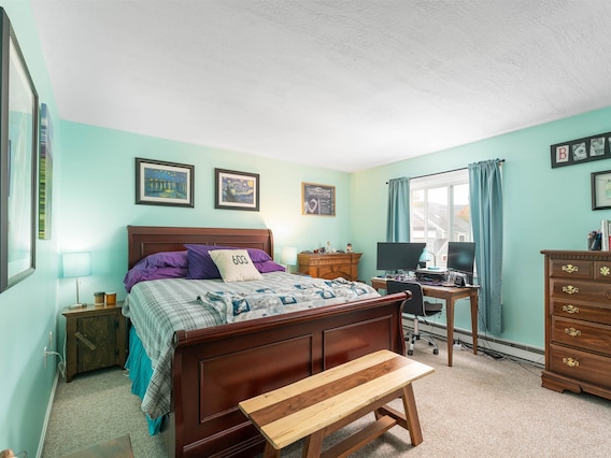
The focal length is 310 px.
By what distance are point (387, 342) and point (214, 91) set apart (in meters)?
2.47

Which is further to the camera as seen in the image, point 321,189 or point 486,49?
point 321,189

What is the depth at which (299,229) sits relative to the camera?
16.0 feet

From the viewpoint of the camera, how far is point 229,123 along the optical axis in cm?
323

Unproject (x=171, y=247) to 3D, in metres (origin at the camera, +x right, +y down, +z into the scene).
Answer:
(-1.58, 0.22, 3.71)

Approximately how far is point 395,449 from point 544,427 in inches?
42.3

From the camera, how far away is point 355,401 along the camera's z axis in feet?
4.98

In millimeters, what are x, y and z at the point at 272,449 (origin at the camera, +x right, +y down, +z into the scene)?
(-162, 1107, 1556)

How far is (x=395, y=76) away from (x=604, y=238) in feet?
7.40

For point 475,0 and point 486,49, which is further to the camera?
point 486,49

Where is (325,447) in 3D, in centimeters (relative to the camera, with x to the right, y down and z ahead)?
(12, 133, 188)

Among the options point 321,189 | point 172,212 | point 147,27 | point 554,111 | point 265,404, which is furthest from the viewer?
point 321,189

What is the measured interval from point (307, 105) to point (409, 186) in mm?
2265

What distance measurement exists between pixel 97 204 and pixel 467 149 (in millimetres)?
4319

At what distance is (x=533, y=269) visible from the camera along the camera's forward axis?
3186 mm

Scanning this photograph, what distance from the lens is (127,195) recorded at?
3536 millimetres

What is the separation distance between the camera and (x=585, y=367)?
7.75 ft

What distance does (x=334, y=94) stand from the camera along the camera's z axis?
8.42 ft

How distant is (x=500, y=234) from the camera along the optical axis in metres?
3.35

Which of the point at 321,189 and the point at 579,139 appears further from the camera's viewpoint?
the point at 321,189

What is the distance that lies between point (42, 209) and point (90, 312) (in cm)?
130

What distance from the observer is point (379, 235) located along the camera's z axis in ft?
16.2

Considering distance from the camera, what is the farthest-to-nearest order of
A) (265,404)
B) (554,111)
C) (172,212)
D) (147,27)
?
(172,212), (554,111), (147,27), (265,404)
